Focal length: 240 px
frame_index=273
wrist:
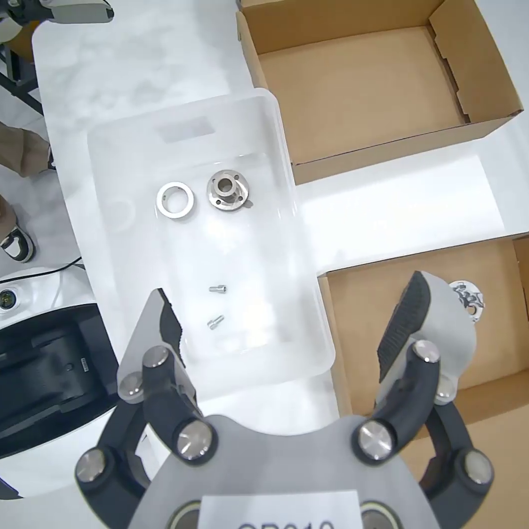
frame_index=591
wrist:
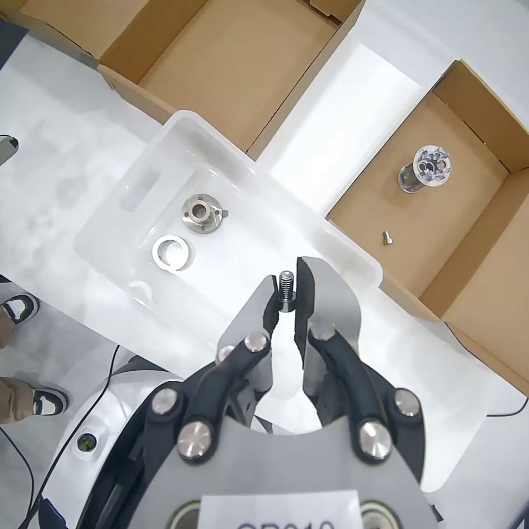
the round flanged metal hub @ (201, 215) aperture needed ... 0.059 m
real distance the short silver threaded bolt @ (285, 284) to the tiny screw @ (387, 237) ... 0.301 m
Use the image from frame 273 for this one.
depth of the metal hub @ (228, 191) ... 0.326 m
